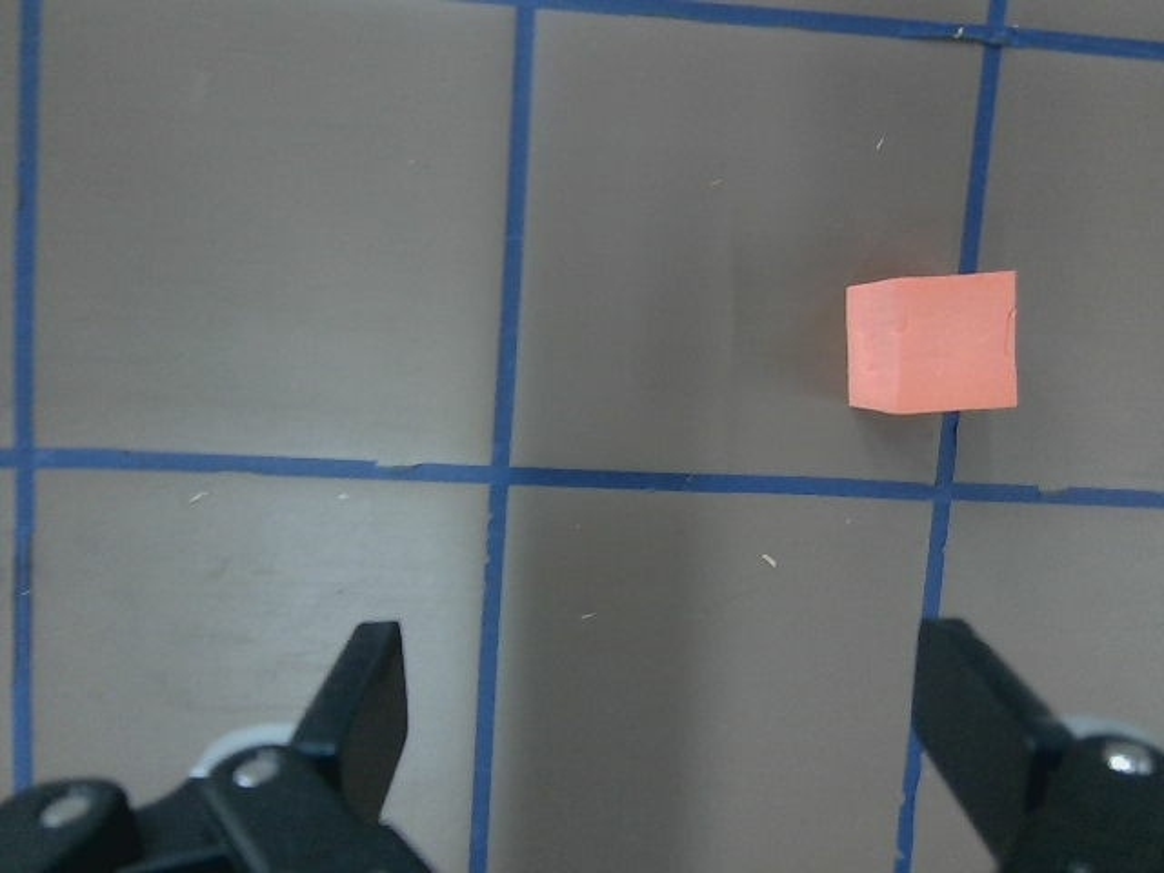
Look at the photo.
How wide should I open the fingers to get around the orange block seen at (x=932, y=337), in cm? about 7.8 cm
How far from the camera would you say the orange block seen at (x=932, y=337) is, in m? about 0.390 m
